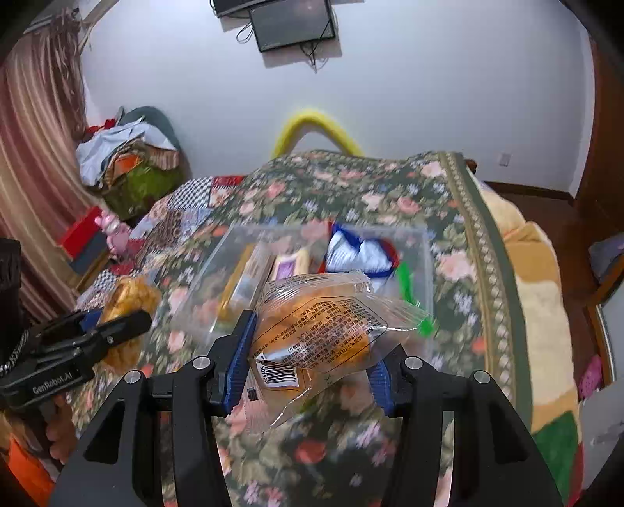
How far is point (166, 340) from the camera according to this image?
0.31 metres

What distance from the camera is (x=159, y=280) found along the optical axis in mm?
379

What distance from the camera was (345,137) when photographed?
124.0 cm

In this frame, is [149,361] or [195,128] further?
[195,128]

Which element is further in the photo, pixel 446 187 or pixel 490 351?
pixel 446 187

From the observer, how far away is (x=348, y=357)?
0.264 feet

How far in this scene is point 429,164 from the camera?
457mm

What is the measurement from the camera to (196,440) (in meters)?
0.04

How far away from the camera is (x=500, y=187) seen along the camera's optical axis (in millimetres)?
1190

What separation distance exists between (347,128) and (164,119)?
1.18m

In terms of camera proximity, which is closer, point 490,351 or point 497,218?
point 490,351

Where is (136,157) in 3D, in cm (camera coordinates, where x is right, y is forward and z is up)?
(-104.4, 112.2, 62.7)

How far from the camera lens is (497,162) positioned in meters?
1.09

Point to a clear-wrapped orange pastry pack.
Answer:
[324,332]

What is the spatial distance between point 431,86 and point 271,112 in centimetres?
91.3

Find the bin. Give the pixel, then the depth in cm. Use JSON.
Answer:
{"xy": [427, 269], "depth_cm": 20.4}

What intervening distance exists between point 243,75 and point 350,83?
0.59 metres

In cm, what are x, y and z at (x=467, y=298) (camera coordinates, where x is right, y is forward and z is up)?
(19.4, 23.8, -4.7)

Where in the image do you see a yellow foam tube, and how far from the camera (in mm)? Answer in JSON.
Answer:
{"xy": [312, 125], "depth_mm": 1214}

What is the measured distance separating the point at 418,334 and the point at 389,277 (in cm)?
6.9
